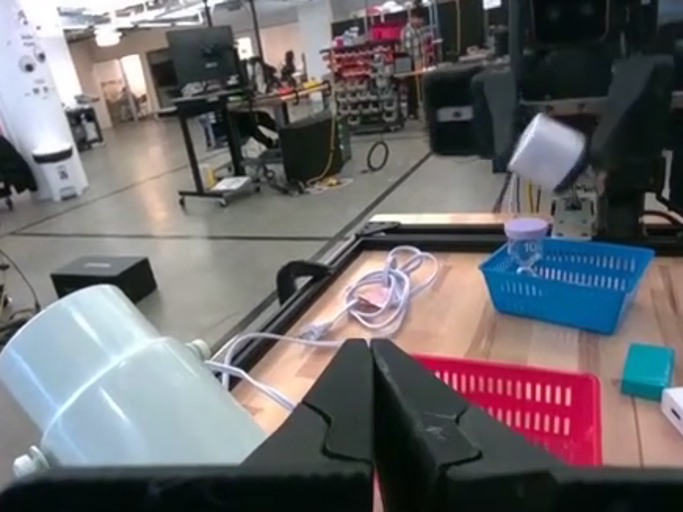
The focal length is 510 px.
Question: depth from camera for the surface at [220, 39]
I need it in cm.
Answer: 387.9 cm or so.

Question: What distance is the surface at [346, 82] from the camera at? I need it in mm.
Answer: About 5233 mm from the camera.

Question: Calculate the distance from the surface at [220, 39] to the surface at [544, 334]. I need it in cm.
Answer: About 393.9 cm apart.

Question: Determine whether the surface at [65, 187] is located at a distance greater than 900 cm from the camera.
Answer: no

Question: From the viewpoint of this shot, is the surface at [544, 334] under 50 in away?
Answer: yes

